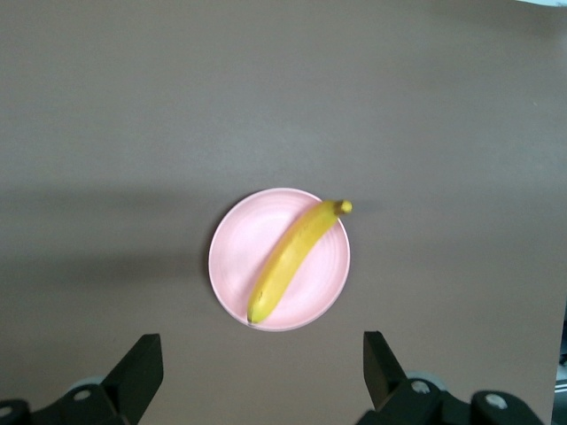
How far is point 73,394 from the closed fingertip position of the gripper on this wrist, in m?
0.08

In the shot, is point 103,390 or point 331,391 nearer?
point 103,390

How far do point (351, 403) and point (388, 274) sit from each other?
217 mm

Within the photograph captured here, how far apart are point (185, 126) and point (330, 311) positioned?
339 millimetres

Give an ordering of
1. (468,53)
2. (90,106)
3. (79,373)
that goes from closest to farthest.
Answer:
(90,106) < (79,373) < (468,53)

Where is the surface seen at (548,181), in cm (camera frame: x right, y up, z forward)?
(45.8, 5.6, 59.0)

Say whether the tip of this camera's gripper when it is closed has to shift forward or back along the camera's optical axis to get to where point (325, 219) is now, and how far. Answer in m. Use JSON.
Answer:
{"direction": "forward", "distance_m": 0.295}

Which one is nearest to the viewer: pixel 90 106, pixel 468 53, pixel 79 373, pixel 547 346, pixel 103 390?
pixel 103 390

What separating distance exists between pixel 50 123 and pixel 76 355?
29.7 cm

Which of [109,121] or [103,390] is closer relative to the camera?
[103,390]

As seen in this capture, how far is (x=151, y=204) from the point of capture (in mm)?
446

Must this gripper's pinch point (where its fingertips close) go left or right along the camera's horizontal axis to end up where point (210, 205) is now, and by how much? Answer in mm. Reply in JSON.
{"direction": "left", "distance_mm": 91}

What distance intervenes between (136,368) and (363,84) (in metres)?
0.47

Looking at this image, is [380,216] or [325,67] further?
[380,216]

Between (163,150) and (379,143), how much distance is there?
12.08 inches

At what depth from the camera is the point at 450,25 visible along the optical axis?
515mm

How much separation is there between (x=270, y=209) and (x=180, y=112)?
17.3 centimetres

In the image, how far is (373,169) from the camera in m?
0.51

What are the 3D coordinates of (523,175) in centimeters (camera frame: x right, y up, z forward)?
(40.3, 6.5, 57.7)

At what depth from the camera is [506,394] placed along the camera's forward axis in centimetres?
9.7

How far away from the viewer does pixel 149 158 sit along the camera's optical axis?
439mm

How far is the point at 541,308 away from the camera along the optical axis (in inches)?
24.34

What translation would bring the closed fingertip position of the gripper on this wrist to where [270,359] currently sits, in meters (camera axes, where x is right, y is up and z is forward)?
(-0.012, -0.158, 0.346)

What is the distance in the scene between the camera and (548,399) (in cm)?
64.5

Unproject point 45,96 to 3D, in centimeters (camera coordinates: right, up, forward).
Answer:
(-28.7, 14.0, 40.6)

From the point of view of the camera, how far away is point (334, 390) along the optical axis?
0.54m

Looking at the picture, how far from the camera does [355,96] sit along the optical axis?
49.4cm
